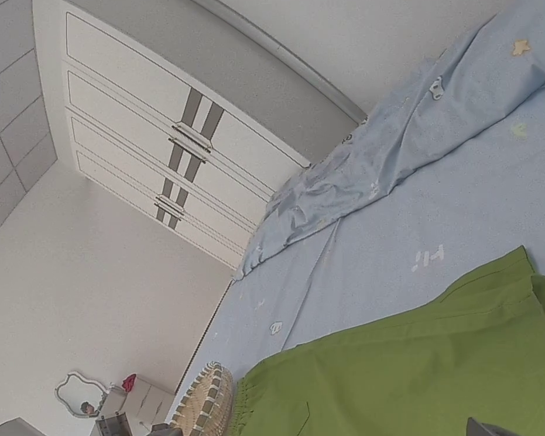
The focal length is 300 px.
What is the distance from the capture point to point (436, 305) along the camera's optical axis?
0.24 metres

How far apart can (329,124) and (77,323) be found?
3.27 meters

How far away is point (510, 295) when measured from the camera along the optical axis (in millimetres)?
172

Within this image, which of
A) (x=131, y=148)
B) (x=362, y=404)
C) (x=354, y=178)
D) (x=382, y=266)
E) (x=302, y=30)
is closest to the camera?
(x=362, y=404)

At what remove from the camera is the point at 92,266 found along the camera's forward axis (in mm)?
3222

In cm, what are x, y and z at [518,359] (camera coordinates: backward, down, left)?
(-16.4, 9.9, -18.4)

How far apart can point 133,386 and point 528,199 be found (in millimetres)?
3594

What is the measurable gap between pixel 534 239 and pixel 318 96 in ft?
5.13

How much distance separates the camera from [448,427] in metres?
0.17

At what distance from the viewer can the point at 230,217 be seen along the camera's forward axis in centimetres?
208.0

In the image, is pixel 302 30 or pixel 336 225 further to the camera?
pixel 302 30

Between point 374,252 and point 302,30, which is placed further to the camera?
point 302,30

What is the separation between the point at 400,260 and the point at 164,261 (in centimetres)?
334.2

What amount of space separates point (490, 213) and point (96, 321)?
145.73 inches

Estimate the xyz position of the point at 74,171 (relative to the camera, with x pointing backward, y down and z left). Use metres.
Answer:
(-3.552, -0.661, 2.467)

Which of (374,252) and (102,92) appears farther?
(102,92)

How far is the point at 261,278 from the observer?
103.0cm

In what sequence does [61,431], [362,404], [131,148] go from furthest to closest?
[61,431]
[131,148]
[362,404]

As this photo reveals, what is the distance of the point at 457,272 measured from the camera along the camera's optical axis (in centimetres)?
29.1

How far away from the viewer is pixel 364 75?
1.49 metres

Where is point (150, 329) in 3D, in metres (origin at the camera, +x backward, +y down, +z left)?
(-3.137, 1.172, 1.388)

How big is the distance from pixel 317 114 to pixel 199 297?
8.241ft

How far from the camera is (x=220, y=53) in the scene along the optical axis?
4.764 feet
